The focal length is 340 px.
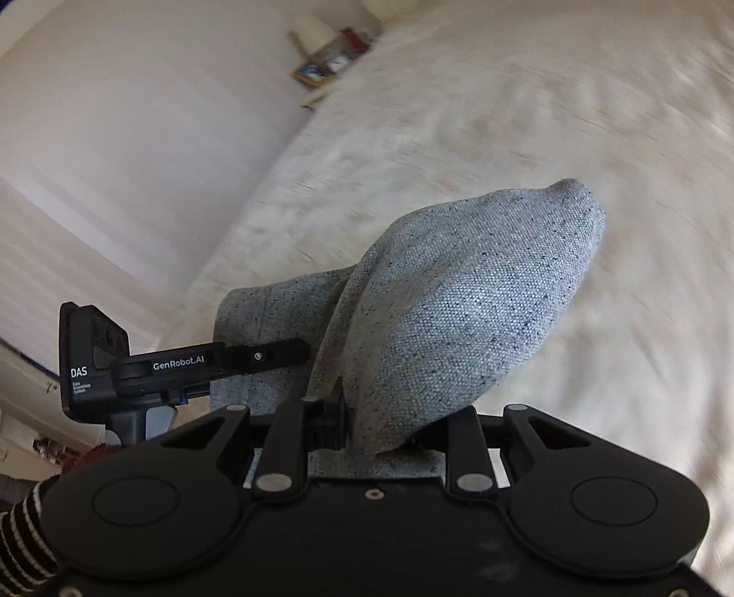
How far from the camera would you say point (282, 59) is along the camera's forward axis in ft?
5.036

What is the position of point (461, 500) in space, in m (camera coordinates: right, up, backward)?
(0.016, -0.035, -0.053)

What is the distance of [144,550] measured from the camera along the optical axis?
3.3 cm

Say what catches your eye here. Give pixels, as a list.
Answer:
- pants (459, 312)

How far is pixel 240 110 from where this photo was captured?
1480 millimetres

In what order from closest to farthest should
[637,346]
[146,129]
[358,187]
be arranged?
1. [637,346]
2. [358,187]
3. [146,129]

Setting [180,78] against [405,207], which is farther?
[180,78]

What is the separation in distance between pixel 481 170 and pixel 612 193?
0.212 m

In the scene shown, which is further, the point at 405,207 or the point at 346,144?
the point at 346,144

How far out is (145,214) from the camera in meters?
1.289

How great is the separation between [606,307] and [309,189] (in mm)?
697

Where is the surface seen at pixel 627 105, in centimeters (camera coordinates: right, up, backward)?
(40.8, 32.2, -35.8)

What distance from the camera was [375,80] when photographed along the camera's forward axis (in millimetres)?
968

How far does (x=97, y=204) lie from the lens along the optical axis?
3.631 feet

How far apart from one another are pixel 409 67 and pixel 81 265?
1.533 metres

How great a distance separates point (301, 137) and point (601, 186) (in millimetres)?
975

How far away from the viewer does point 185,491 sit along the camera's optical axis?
0.049 meters

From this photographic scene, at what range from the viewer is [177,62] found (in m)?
1.164
